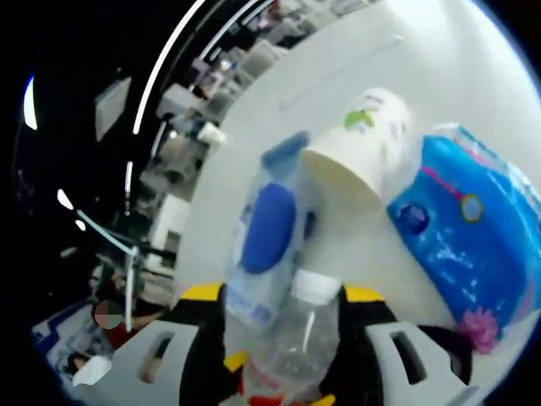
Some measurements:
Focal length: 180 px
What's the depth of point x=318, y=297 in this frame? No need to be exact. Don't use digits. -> Ten centimetres.
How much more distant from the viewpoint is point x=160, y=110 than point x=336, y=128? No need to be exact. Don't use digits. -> Two hundred eighty-three centimetres.
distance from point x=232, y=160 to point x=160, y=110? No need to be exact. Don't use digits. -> Four hundred eleven centimetres.
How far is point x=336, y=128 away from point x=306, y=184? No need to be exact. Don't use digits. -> Eight centimetres.
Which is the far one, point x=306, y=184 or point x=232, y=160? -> Point x=232, y=160.
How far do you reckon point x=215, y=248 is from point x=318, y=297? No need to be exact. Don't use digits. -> Twenty-five centimetres.
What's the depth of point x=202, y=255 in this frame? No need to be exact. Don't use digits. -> Thirty-four centimetres.
